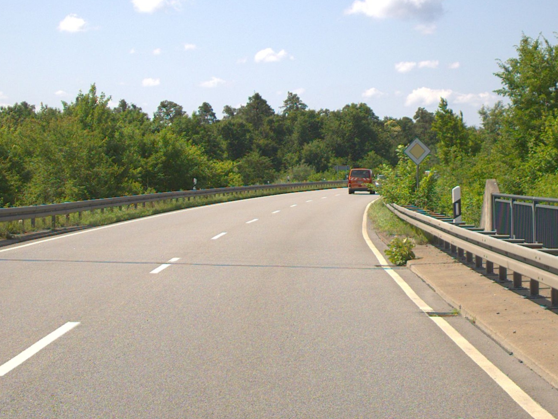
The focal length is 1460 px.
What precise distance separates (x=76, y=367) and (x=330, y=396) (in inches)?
94.9

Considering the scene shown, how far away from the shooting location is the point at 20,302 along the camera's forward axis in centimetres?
1729

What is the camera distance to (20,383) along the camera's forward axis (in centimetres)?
1071

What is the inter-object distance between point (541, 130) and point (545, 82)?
4.78ft

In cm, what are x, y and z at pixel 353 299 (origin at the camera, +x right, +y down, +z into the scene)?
(95, 113, 1847)

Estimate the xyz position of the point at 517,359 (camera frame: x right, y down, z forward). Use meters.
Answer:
(2.02, 1.26, 12.36)

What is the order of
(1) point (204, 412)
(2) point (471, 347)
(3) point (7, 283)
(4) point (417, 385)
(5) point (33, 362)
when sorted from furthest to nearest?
1. (3) point (7, 283)
2. (2) point (471, 347)
3. (5) point (33, 362)
4. (4) point (417, 385)
5. (1) point (204, 412)

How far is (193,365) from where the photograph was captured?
38.9 ft

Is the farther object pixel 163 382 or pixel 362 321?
pixel 362 321

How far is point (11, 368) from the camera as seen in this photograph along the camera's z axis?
37.4ft

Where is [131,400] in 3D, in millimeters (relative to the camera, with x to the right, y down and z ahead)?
(-1001, 1285, 9912)

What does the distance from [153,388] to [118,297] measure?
25.9 ft

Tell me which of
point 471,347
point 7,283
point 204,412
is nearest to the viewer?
point 204,412

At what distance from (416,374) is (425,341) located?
2327mm

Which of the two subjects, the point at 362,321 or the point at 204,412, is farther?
the point at 362,321

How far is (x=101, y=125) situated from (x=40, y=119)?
7024mm

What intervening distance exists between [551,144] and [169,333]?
29933 millimetres

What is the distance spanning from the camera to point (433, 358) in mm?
12467

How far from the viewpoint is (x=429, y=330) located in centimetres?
1468

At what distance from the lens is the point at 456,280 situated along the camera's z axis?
20.7 metres

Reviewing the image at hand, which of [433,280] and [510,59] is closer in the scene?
[433,280]

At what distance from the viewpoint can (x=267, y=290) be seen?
19.7 meters

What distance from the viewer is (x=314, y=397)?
1011cm
